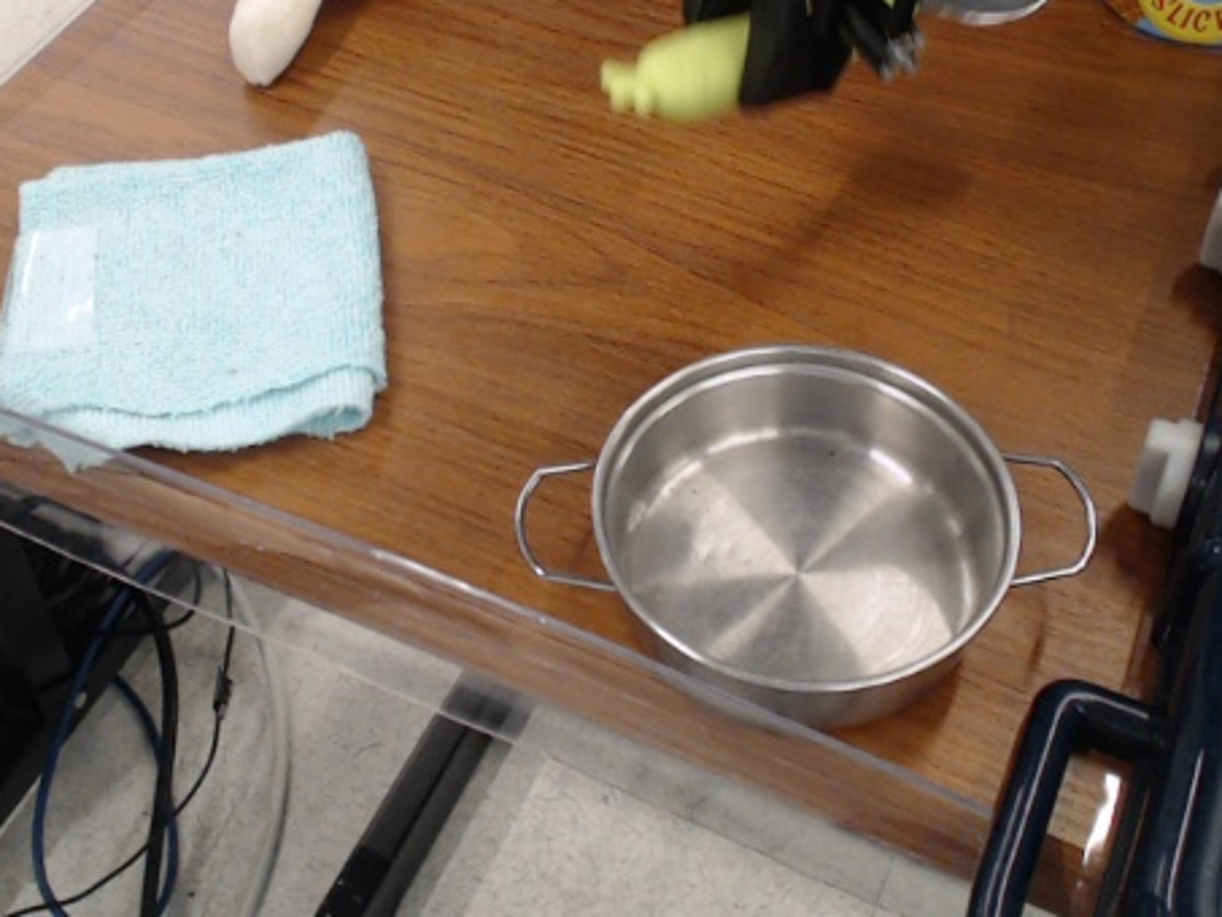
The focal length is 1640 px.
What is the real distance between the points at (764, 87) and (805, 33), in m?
0.03
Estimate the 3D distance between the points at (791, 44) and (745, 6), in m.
0.05
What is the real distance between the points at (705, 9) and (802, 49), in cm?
4.4
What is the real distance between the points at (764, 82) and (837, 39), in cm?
2.2
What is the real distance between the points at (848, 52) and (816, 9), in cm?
3.2
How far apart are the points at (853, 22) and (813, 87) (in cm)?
4.2
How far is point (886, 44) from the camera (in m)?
0.38
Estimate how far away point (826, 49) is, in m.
0.42
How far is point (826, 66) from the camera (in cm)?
42.3
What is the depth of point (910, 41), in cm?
37.8
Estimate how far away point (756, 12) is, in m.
0.45
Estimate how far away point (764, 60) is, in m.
0.41
